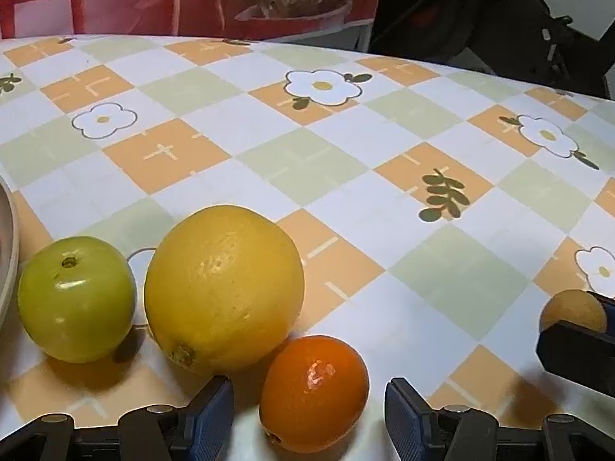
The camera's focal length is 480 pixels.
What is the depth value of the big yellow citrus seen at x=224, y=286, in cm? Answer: In this image, the depth of the big yellow citrus seen at x=224, y=286 is roughly 15.0cm.
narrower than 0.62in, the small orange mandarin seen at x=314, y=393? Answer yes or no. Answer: no
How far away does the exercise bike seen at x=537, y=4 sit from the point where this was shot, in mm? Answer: The exercise bike seen at x=537, y=4 appears at a camera distance of 812mm.
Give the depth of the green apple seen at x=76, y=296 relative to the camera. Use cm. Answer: The camera sees the green apple seen at x=76, y=296 at a depth of 15.2cm.
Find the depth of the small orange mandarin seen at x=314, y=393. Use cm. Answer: The small orange mandarin seen at x=314, y=393 is at a depth of 14.1cm.
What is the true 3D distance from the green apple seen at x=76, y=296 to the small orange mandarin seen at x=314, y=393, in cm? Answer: The green apple seen at x=76, y=296 and the small orange mandarin seen at x=314, y=393 are 8.7cm apart.
